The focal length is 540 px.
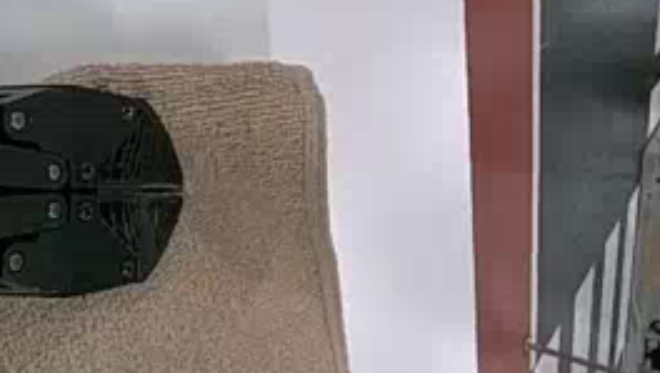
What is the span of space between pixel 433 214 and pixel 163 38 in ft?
0.801

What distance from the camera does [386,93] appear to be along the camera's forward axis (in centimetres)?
33.1

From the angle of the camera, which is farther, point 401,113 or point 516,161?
point 516,161

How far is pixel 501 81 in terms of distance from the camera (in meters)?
2.608

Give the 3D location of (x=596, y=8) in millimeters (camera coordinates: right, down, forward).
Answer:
(1828, -1219, 3598)

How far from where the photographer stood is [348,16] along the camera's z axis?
11.58 inches

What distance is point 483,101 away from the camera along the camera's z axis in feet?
8.249

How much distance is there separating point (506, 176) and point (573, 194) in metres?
1.204

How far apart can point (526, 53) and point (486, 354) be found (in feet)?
5.500

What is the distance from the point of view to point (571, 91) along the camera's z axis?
339.3cm

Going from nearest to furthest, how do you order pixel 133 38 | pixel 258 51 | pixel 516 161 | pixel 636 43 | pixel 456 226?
pixel 133 38
pixel 258 51
pixel 456 226
pixel 516 161
pixel 636 43

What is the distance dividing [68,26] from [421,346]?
326 mm

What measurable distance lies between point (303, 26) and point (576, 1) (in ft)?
11.459

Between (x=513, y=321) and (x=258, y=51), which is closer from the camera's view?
(x=258, y=51)

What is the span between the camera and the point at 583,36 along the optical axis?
11.312ft

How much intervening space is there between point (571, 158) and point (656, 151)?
3.179 m

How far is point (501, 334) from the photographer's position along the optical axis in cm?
315.6

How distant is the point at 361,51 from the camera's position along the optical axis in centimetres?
30.7

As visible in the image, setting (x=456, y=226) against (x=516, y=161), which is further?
(x=516, y=161)

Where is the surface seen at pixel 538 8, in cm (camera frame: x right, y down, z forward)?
(110.1, -93.6, 278.7)

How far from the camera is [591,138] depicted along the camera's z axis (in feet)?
12.962

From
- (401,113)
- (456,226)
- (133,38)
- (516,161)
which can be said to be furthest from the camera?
(516,161)

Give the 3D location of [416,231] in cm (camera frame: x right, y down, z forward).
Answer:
(6.1, 3.2, 38.1)
